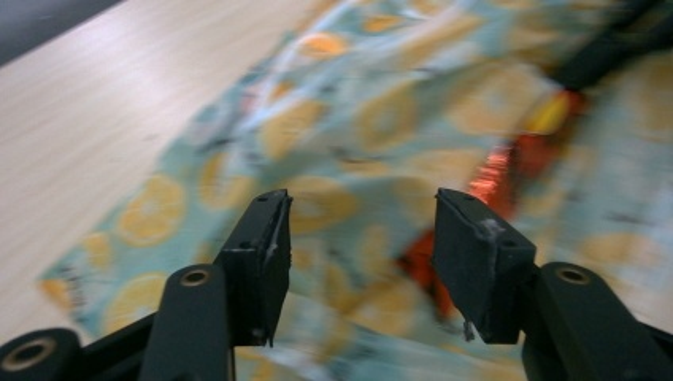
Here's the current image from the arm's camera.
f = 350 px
Operator: Out of the surface at [96, 173] and the surface at [100, 327], which one is the farther away?
Robot: The surface at [96, 173]
Operator: Could you tell me how far apart the surface at [99, 327] and the surface at [116, 283] really are? Report lengths in centimetres.
Robot: 2.9 centimeters
Operator: Checking: how far is the surface at [116, 283] from my camera right now? Report lengths in centimetres.
Robot: 23.8 centimeters
Operator: i need the depth for the surface at [186, 53]
Report lengths in centimetres.
Robot: 35.7 centimeters
Operator: Is it more than 4.9 centimeters from the camera to the surface at [176, 297]? (Y/N)
Robot: Y
Operator: Camera distance of the surface at [546, 99]? Report lengths in centimetres.
Robot: 21.9 centimeters
Operator: How much distance separates the camera from the surface at [99, 327]? Report lengths in centimetres.
Robot: 22.6 centimeters
